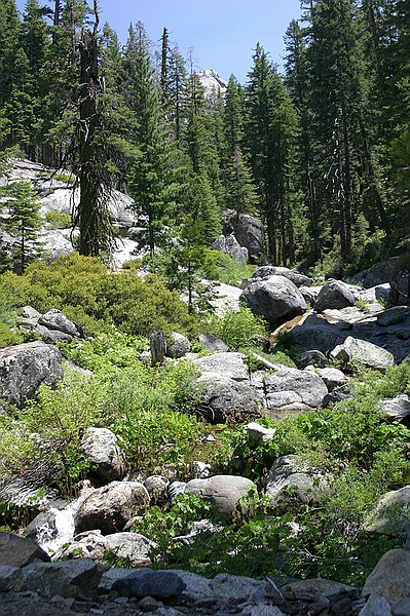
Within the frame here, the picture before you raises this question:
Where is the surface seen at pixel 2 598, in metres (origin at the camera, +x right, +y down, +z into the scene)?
(-1.15, 1.65, 3.17)

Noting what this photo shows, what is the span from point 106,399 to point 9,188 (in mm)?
15762

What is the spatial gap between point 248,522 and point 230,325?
1063cm

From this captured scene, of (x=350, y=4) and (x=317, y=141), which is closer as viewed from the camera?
(x=350, y=4)

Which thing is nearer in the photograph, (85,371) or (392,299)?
(85,371)

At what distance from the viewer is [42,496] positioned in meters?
6.73

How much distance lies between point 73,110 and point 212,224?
19.4 m

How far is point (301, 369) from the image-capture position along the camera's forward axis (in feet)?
49.4

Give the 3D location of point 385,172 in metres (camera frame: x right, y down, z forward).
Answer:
(8.80, -6.58, 27.09)

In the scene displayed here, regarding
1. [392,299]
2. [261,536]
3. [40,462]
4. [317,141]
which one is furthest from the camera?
[317,141]

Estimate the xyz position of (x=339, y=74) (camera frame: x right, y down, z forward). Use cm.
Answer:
(759, -1318, 3138)

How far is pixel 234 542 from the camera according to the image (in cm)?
510

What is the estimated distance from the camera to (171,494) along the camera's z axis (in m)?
7.03

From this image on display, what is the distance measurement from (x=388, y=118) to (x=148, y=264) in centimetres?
1256

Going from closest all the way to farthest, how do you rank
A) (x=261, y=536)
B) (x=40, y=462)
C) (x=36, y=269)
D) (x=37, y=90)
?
(x=261, y=536)
(x=40, y=462)
(x=36, y=269)
(x=37, y=90)

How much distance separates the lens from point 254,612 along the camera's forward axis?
3209 millimetres

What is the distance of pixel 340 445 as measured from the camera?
23.0 ft

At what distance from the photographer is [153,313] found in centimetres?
1494

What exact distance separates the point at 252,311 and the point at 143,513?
45.3 ft

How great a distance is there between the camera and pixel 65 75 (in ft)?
59.4

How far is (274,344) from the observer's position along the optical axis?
17875 millimetres

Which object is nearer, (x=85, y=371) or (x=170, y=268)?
(x=85, y=371)

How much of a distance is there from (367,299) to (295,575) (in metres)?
19.3
